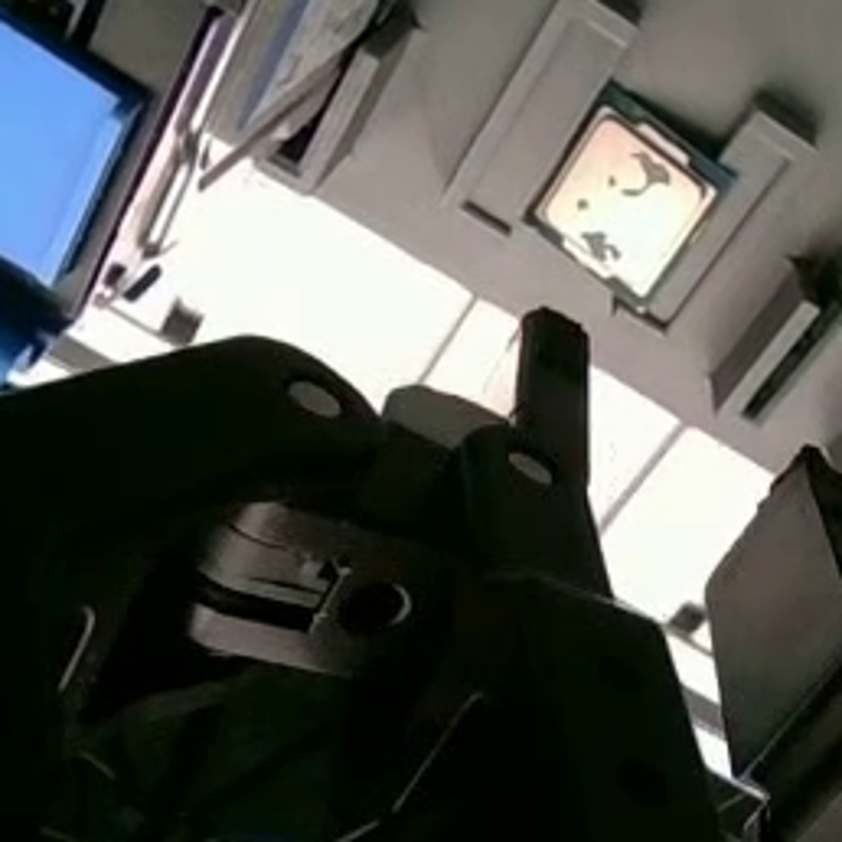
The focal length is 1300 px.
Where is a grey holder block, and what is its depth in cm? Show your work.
Pixel: (579, 47)
Edge pixels: (479, 216), (606, 3)
Apparent span = √((606 - 479)² + (216 - 3)²) = 248 px
True span ≈ 5.4 cm
Depth = focal length · true span / apparent span = 1300 · 5.4 / 248 = 28.3 cm
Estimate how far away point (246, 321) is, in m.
0.33
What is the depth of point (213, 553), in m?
0.10
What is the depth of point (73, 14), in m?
0.14
